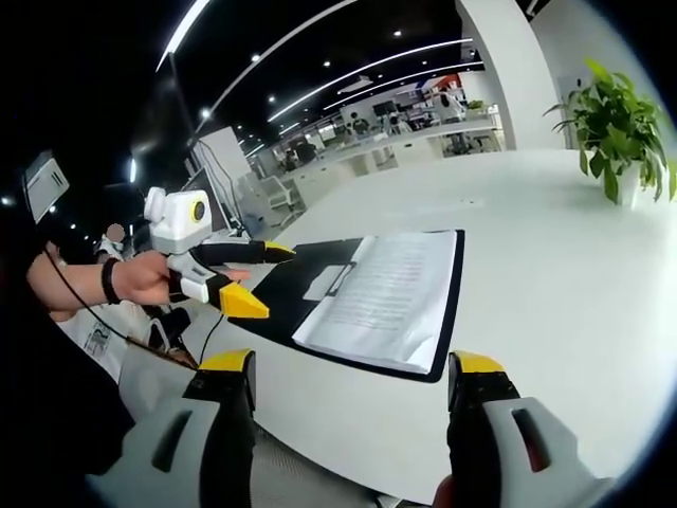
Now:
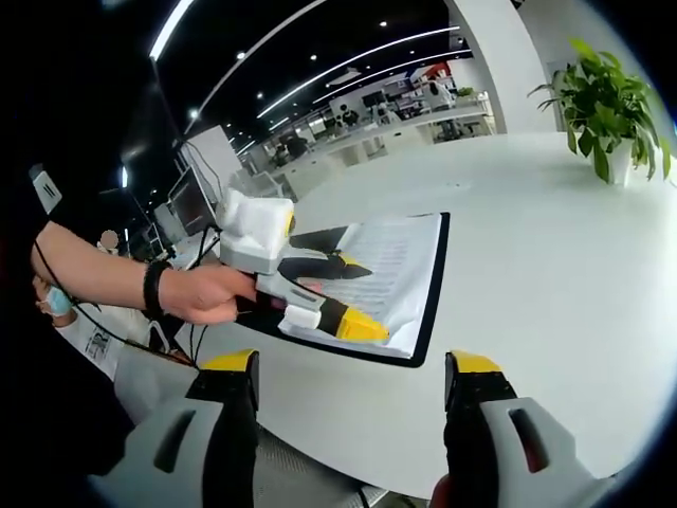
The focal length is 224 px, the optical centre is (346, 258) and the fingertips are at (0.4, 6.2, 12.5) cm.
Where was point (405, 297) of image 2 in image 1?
[423, 314]
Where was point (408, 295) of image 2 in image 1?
[426, 312]
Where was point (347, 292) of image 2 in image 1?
[365, 307]
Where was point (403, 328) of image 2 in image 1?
[422, 345]
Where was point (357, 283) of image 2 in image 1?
[374, 297]
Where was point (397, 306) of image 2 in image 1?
[415, 322]
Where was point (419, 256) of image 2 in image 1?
[436, 273]
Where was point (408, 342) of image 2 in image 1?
[426, 358]
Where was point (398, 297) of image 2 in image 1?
[416, 314]
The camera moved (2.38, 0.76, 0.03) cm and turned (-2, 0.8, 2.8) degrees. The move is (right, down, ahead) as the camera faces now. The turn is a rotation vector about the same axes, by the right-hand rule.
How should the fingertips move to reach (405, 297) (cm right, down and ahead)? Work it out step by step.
Same point in image 1: (423, 314)
Lens distortion: too large to triangulate
Depth ≈ 27.6 cm
Right of the camera ≈ 7.5 cm
Down from the camera ≈ 4.9 cm
From the fingertips = (right, down, depth) − fingertips = (7.5, 4.9, 27.6) − (0.4, 6.2, 12.5) = (7.1, -1.3, 15.1) cm
Between the fingers? no
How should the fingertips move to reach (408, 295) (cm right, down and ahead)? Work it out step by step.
Same point in image 1: (426, 312)
Lens distortion: too large to triangulate
Depth ≈ 27.5 cm
Right of the camera ≈ 7.9 cm
Down from the camera ≈ 4.7 cm
From the fingertips = (right, down, depth) − fingertips = (7.9, 4.7, 27.5) − (0.4, 6.2, 12.5) = (7.5, -1.5, 15.0) cm
Between the fingers? no
